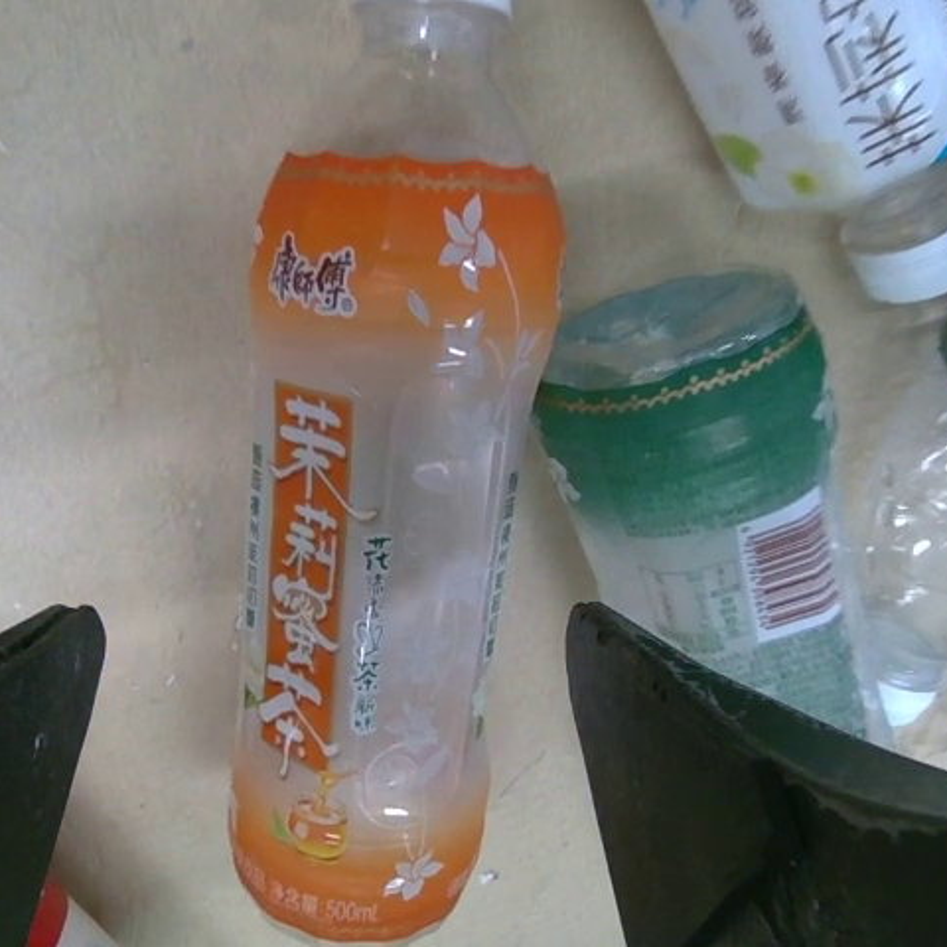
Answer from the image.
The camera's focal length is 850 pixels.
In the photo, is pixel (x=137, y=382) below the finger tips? No.
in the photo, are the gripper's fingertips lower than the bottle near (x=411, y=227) Yes.
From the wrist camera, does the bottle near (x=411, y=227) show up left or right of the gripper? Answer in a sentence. Relative to my fingers, the bottle near (x=411, y=227) is on my right.
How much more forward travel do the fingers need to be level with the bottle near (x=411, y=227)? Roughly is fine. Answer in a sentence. Moving straight along its axis, the tool tip reaches the level of the bottle near (x=411, y=227) after 5 cm.
